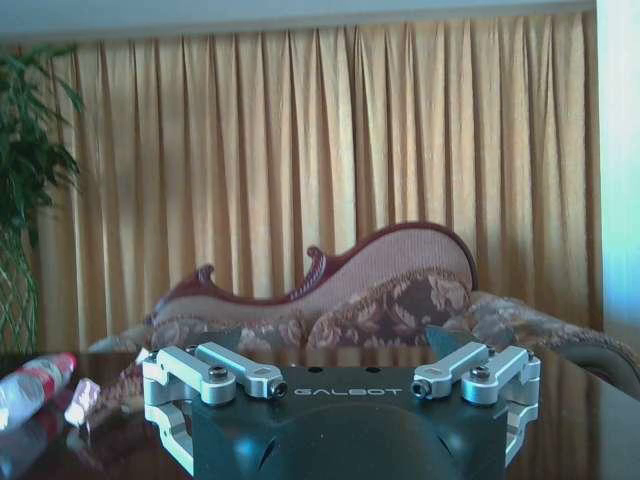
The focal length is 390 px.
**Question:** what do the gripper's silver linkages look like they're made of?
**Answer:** they seem to be made of metal, probably aluminium.

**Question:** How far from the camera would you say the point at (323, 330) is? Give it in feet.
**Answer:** 6

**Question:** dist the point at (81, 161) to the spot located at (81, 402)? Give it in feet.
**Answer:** 8

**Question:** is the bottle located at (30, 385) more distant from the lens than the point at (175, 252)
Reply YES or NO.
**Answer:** NO

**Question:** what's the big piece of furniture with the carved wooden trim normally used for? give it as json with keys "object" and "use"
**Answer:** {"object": "sofa", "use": "sitting or lounging on"}

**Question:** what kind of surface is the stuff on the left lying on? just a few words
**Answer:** a dark, shiny tabletop

